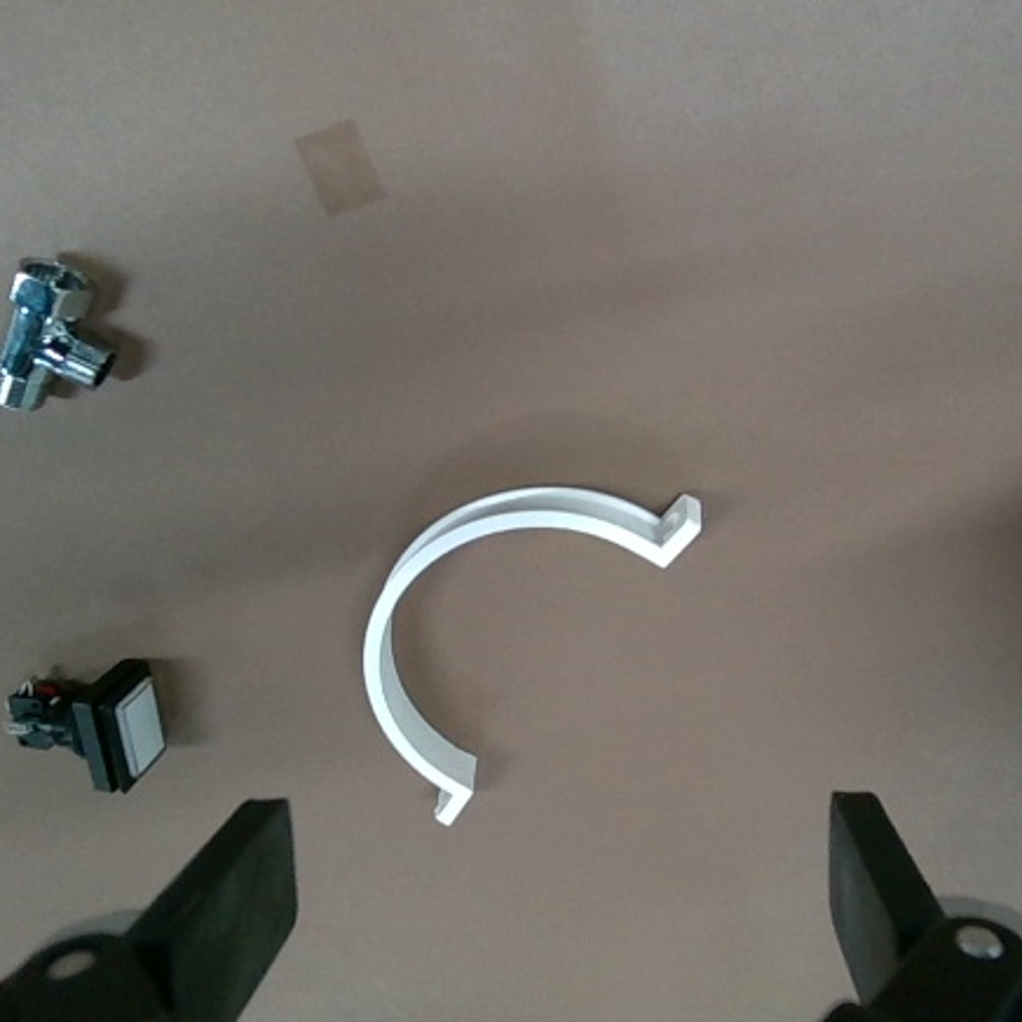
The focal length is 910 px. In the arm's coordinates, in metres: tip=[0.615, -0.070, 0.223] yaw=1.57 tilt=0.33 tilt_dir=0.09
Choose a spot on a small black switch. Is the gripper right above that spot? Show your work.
Small black switch: pixel (97, 723)
Going straight down, the gripper lands at: (577, 396)
Gap right in the image ~ -0.213 m
Gap up in the image ~ -0.129 m
Image right, in the arm's axes = (cos(yaw), sin(yaw)) = (cos(1.57), sin(1.57)) = (0.001, 1.000)
Image up, in the arm's axes = (-sin(yaw), cos(yaw)) = (-1.000, 0.001)
Move = gap right * image right + gap up * image up = -0.213 * (0.001, 1.000) + (-0.129) * (-1.000, 0.001) = (0.129, -0.213) m
Goal = tip + move = (0.615, -0.070) + (0.129, -0.213) = (0.744, -0.283) m
Length of the move = sqrt(0.129**2 + (-0.213)**2) = 0.249 m
Lined up (within 0.02 m)? 0.249 >= 0.02, so no
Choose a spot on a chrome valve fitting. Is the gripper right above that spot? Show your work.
Chrome valve fitting: pixel (43, 334)
Going straight down, the gripper lands at: (577, 396)
Gap right in the image ~ -0.199 m
Gap up in the image ~ 0.038 m
Image right, in the arm's axes = (cos(yaw), sin(yaw)) = (cos(1.57), sin(1.57)) = (0.001, 1.000)
Image up, in the arm's axes = (-sin(yaw), cos(yaw)) = (-1.000, 0.001)
Move = gap right * image right + gap up * image up = -0.199 * (0.001, 1.000) + 0.038 * (-1.000, 0.001) = (-0.038, -0.199) m
Goal = tip + move = (0.615, -0.070) + (-0.038, -0.199) = (0.577, -0.269) m
Length of the move = sqrt((-0.038)**2 + (-0.199)**2) = 0.203 m
Lined up (within 0.02 m)? 0.203 >= 0.02, so no
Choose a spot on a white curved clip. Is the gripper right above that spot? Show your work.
White curved clip: pixel (397, 706)
Going straight down, the gripper lands at: (577, 396)
Gap right in the image ~ -0.088 m
Gap up in the image ~ -0.140 m
Image right, in the arm's axes = (cos(yaw), sin(yaw)) = (cos(1.57), sin(1.57)) = (0.001, 1.000)
Image up, in the arm's axes = (-sin(yaw), cos(yaw)) = (-1.000, 0.001)
Move = gap right * image right + gap up * image up = -0.088 * (0.001, 1.000) + (-0.140) * (-1.000, 0.001) = (0.140, -0.088) m
Goal = tip + move = (0.615, -0.070) + (0.140, -0.088) = (0.755, -0.158) m
Length of the move = sqrt(0.140**2 + (-0.088)**2) = 0.165 m
Lined up (within 0.02 m)? 0.165 >= 0.02, so no
